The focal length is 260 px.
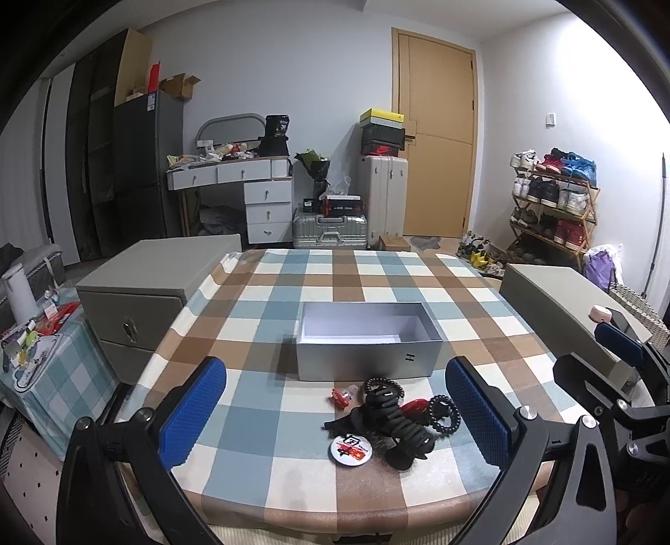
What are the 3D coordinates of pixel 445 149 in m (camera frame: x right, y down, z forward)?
(1.040, -1.303, 2.040)

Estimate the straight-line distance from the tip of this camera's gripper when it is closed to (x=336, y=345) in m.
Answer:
0.16

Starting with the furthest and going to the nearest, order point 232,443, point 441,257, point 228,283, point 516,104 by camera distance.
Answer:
point 516,104 → point 441,257 → point 228,283 → point 232,443

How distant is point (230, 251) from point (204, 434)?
526 mm

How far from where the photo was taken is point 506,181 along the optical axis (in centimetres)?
177.2

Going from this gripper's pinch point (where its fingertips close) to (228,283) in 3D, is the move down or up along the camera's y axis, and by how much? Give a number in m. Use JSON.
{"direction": "up", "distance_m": 0.042}

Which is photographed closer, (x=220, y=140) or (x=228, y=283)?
(x=228, y=283)

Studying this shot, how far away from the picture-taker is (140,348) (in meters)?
0.50

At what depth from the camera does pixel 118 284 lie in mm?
441

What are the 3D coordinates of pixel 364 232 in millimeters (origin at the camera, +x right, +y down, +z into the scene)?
(182, -349, 1627)

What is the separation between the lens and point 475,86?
1.69 meters

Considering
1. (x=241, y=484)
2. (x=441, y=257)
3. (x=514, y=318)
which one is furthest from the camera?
(x=441, y=257)

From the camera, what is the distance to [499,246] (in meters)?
2.00

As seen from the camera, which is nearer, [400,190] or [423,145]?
[400,190]

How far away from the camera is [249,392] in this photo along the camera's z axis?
0.29 meters

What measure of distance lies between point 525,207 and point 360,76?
5.618 ft

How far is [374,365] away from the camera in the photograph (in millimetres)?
307

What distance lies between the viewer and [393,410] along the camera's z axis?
0.753 feet

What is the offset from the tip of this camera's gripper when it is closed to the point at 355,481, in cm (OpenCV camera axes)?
(1.9, 15.3, 6.5)

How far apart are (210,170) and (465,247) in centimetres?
206.4

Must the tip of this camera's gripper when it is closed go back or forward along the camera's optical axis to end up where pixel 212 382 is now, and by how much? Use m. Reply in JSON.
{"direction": "back", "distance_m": 0.038}

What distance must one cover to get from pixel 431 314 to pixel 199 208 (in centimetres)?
205.5

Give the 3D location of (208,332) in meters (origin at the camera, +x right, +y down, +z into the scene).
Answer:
(-0.215, 0.078, 0.394)

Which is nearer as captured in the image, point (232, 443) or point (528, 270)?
point (232, 443)

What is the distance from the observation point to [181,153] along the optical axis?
1.77 metres

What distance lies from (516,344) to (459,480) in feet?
0.94

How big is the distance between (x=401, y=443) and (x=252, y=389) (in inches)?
7.64
